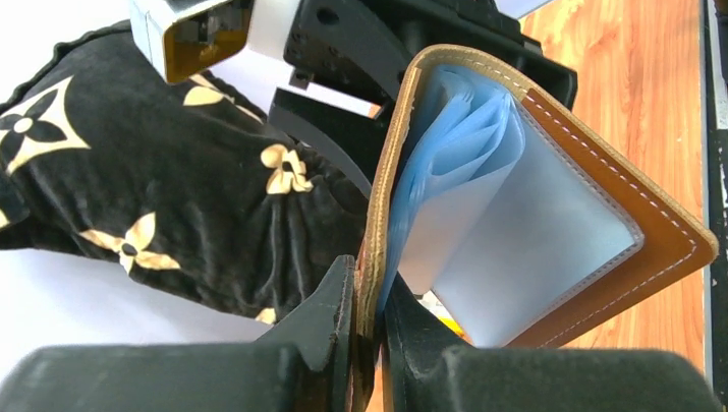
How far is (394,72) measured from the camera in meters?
0.148

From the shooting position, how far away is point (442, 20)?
0.486ft

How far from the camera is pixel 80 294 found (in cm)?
70.0

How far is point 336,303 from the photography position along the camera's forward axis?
0.104 meters

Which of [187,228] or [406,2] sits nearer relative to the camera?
[406,2]

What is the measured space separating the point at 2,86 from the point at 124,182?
28.6 centimetres

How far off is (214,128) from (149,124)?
8.6 cm

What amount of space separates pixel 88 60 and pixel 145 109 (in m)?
0.117

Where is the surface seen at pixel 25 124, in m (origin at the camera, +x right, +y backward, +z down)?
(-0.443, -0.584, -0.107)

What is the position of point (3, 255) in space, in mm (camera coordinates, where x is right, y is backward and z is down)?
(-532, -652, 74)

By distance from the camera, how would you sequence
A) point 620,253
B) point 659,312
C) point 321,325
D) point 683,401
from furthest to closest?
point 659,312 → point 620,253 → point 321,325 → point 683,401

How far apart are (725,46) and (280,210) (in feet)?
1.872

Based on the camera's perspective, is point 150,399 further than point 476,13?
No

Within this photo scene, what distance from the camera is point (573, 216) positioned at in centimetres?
13.3

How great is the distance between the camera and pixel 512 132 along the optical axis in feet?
0.443

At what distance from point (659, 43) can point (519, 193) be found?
0.526m

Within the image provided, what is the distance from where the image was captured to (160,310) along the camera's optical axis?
76.2cm

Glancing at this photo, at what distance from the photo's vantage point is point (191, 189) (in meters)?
0.625

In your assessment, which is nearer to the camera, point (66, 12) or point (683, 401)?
point (683, 401)

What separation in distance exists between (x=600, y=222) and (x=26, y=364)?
0.135 meters

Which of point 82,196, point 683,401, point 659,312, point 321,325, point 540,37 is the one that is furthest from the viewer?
point 540,37

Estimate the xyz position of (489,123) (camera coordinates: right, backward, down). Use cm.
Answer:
(3.8, -13.4, -2.5)

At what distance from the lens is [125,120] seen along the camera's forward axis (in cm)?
60.8
